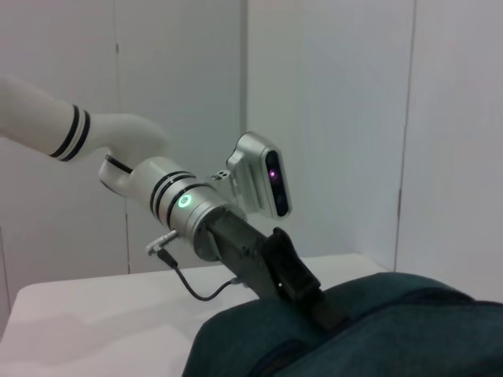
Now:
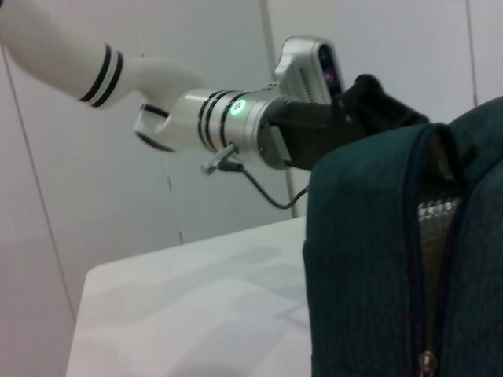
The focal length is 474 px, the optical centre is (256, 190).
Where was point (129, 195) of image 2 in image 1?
[83, 188]
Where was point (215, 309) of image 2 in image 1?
[135, 358]
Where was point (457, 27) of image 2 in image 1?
[403, 124]
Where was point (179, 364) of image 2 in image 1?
out of view
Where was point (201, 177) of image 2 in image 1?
hidden
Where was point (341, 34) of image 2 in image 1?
[308, 90]
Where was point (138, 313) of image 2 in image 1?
[64, 350]
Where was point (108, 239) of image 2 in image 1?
[54, 227]
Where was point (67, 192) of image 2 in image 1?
[22, 174]
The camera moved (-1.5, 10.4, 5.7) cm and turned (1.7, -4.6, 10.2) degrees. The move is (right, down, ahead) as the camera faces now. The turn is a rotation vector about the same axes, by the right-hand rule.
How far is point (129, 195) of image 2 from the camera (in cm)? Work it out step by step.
Match in image 1: (83, 188)
Lens distortion: small
Without the rotation = (83, 188) rotated by (-1.7, 4.6, -10.2) degrees = (128, 228)
Disparity in y = 228 - 195 = 33 px
Pixels from centre = 228 - 190 = 38 px
Depth = (focal length × move down - pixels from centre × move ahead) / disparity = (474 × 10.4 - 38 × 5.7) / 33 = (4929.6 - 216.6) / 33 = 4713 / 33 = 142.8 cm
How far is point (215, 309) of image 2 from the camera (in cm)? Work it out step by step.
Match in image 1: (135, 358)
Lens distortion: small
Without the rotation = (135, 358) rotated by (-1.7, 4.6, -10.2) degrees = (206, 387)
Disparity in y = 387 - 309 = 78 px
Pixels from centre = 387 - 190 = 197 px
Depth = (focal length × move down - pixels from centre × move ahead) / disparity = (474 × 10.4 - 197 × 5.7) / 78 = (4929.6 - 1122.9) / 78 = 3806.7 / 78 = 48.8 cm
